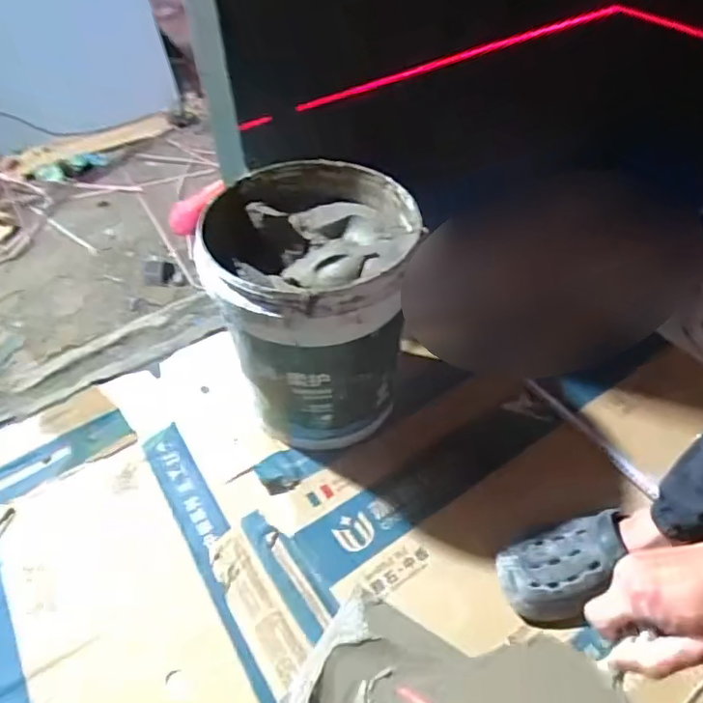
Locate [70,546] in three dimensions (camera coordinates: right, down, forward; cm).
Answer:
(-41.6, 28.9, 85.0)

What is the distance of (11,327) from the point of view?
1.202 metres

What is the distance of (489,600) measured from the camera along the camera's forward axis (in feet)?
2.568

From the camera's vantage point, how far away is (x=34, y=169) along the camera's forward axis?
161.4 centimetres

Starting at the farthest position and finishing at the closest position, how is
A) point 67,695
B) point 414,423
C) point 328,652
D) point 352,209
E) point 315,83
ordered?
point 315,83 → point 414,423 → point 352,209 → point 67,695 → point 328,652

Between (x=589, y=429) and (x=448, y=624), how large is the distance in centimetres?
40.8

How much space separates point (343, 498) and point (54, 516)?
44.3 cm

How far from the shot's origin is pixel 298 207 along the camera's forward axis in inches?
35.94

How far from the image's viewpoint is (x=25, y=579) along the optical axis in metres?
0.812

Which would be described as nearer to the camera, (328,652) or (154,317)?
(328,652)

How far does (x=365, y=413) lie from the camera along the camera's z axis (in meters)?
0.927

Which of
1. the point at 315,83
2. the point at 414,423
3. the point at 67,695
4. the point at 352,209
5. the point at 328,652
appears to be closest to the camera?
the point at 328,652

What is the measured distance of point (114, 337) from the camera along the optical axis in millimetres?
1149

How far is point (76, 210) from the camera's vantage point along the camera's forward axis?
1490mm

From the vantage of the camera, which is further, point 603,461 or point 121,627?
point 603,461

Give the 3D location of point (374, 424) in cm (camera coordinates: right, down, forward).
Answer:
(3.8, 12.2, 95.7)

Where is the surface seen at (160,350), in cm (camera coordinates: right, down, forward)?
(-37.0, -0.3, 111.1)

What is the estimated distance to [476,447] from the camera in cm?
99.0

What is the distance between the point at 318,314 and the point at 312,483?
1.061 ft

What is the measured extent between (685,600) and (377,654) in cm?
22.8

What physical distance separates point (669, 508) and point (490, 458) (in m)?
0.317

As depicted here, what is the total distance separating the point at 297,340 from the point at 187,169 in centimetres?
116.3

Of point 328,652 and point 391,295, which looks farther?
point 391,295
